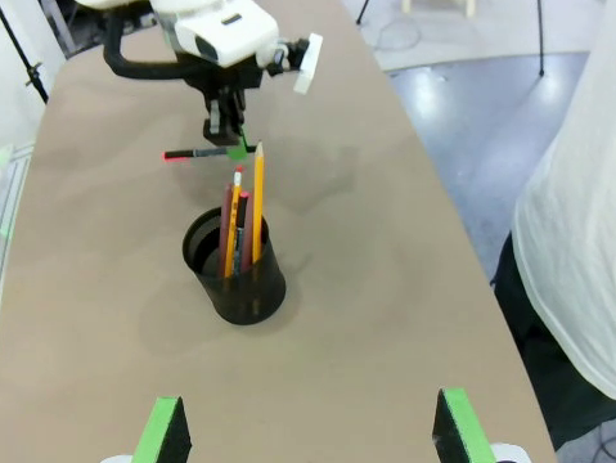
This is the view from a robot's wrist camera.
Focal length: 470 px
Figure out whether point (116, 382) or point (27, 25) is nearer the camera.
It's point (116, 382).
Is point (549, 282) more in the foreground than point (185, 73)? (yes/no)
No
How much distance separates the camera from point (533, 67)?
It's 2.181 m away.
Point (403, 314): more than 0.22 m from the lens or not? (yes/no)
Yes
Point (509, 385) — depth?
I'd estimate 0.407 m.
